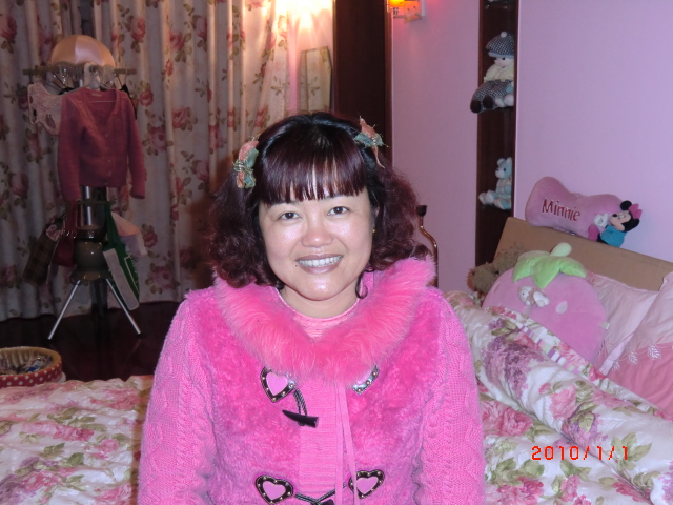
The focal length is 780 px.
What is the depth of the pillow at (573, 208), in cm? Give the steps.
Endpoints: (534, 185), (620, 210)
Actual size ≈ 26.4 cm
Size in pixels = sqrt((620 - 534)^2 + (210 - 185)^2) = 90 px
Distance = focal length * actual size / size in pixels = 780 * 26.4 / 90 = 228.8 cm
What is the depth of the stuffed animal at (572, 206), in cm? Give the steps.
Endpoints: (534, 184), (620, 209)
Actual size ≈ 26.4 cm
Size in pixels = sqrt((620 - 534)^2 + (209 - 184)^2) = 90 px
Distance = focal length * actual size / size in pixels = 780 * 26.4 / 90 = 228.8 cm
